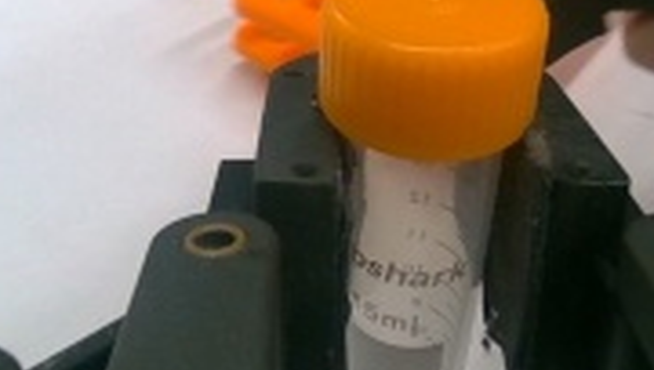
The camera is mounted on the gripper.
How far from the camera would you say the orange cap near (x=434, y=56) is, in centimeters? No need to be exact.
It's 8 centimeters away.
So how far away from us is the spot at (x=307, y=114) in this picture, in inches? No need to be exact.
Roughly 4 inches.
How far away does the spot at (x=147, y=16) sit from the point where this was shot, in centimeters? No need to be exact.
Looks like 41 centimeters.
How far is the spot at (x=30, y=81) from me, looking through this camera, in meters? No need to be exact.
Roughly 0.36 meters.
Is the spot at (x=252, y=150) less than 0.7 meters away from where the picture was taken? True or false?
true
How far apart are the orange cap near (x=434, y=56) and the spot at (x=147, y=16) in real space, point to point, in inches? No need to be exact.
They're about 14 inches apart.
